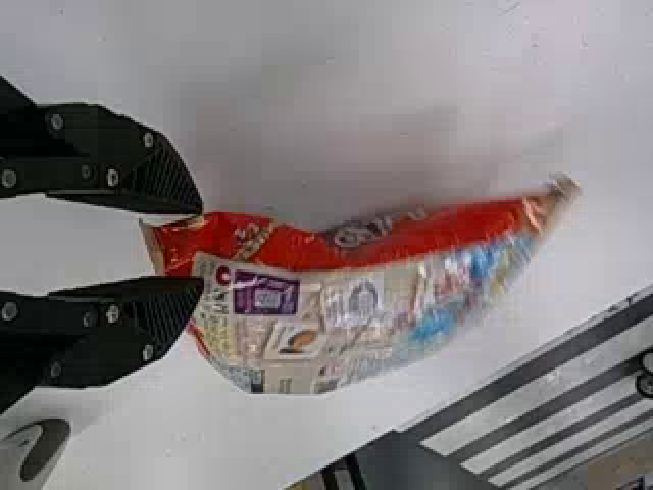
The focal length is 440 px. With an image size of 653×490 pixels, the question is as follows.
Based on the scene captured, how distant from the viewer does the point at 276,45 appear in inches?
7.79

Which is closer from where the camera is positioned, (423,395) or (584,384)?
(423,395)

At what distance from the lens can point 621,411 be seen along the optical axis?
3933 mm

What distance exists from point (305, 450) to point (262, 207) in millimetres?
363

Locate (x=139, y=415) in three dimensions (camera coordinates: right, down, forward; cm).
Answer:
(-15.2, 13.9, 36.5)

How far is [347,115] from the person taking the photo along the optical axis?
23.2 centimetres

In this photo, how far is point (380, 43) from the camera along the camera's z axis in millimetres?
210

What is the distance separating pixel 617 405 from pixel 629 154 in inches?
172.08

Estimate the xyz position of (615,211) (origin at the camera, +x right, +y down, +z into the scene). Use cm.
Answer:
(24.4, -2.8, 36.3)

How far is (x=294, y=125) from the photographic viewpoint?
0.748 ft

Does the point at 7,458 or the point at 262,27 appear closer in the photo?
the point at 262,27

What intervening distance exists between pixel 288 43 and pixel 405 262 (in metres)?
0.117

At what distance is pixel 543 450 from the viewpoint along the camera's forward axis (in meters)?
4.067

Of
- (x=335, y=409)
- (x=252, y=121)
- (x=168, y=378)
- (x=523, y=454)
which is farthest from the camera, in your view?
(x=523, y=454)

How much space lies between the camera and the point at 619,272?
44.0 cm

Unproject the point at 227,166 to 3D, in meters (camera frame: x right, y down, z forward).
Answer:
(-0.051, -0.041, 0.233)

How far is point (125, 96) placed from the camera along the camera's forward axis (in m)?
0.194

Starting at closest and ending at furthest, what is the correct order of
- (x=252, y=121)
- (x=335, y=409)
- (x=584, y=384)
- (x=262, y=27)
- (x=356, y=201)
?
(x=262, y=27) → (x=252, y=121) → (x=356, y=201) → (x=335, y=409) → (x=584, y=384)

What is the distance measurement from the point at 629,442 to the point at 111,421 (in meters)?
6.373

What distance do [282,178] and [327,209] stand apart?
38 mm

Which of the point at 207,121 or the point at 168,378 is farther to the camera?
the point at 168,378

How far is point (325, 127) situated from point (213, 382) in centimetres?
23.5

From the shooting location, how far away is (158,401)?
14.08 inches
